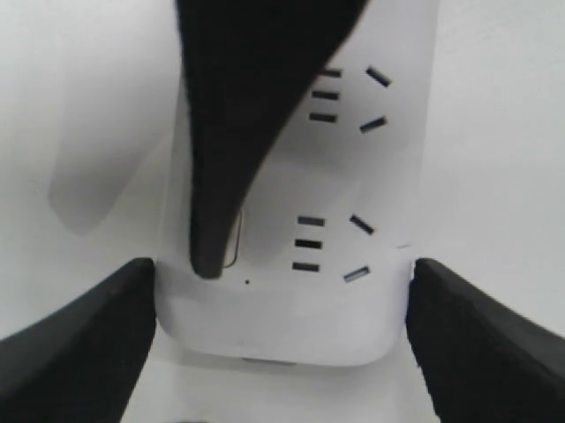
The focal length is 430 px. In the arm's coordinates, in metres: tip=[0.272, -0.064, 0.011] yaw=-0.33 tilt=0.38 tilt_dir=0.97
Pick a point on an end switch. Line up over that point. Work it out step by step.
End switch: at (236, 248)
Going straight down, the gripper lands at: (286, 307)
Gap right in the picture: about -0.014 m
Gap up in the picture: about 0.017 m
Picture right, in the arm's axes = (cos(yaw), sin(yaw)) = (cos(-0.33), sin(-0.33)) = (0.946, -0.324)
Picture up, in the arm's axes = (-sin(yaw), cos(yaw)) = (0.324, 0.946)
Move = gap right * picture right + gap up * picture up = -0.014 * (0.946, -0.324) + 0.017 * (0.324, 0.946) = (-0.008, 0.021) m
Target = tip + move = (0.272, -0.064) + (-0.008, 0.021) = (0.264, -0.043) m
Distance to move = sqrt((-0.008)^2 + 0.021^2) = 0.022 m
Lined up already (within 0.02 m)? 0.022 >= 0.02, so no
